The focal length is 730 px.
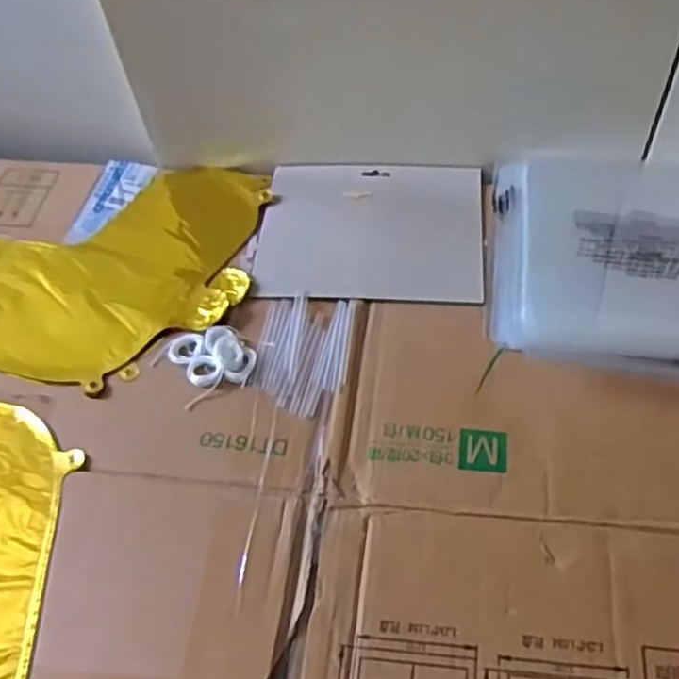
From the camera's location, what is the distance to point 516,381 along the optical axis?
1.796 feet

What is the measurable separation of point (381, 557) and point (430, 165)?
39.5cm

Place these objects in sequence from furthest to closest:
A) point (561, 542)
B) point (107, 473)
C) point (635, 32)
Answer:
point (635, 32)
point (107, 473)
point (561, 542)

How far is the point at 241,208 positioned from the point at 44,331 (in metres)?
0.20

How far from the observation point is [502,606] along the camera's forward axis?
448 millimetres

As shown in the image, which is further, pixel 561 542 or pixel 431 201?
pixel 431 201

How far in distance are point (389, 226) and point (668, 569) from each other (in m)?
0.37

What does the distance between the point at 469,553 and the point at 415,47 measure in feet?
1.46

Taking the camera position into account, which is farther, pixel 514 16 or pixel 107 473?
pixel 514 16

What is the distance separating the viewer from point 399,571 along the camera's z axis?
1.530ft

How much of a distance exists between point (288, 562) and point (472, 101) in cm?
44.7

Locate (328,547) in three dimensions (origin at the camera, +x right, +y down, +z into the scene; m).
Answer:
(-0.005, 0.140, 0.481)

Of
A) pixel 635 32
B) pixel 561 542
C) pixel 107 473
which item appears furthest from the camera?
pixel 635 32

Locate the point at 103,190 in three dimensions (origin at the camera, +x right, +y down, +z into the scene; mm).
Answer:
(-221, -138, 712)

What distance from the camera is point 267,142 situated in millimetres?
715

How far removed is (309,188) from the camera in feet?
2.25

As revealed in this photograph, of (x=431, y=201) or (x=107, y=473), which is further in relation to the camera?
(x=431, y=201)

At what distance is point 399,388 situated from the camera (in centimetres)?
55.1

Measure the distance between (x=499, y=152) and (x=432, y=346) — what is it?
231 millimetres

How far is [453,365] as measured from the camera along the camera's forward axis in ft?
1.84

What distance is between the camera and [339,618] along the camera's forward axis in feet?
1.49

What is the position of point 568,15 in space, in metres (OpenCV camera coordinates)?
(0.204, -0.283, 0.650)

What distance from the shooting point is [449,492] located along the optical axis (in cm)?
49.6
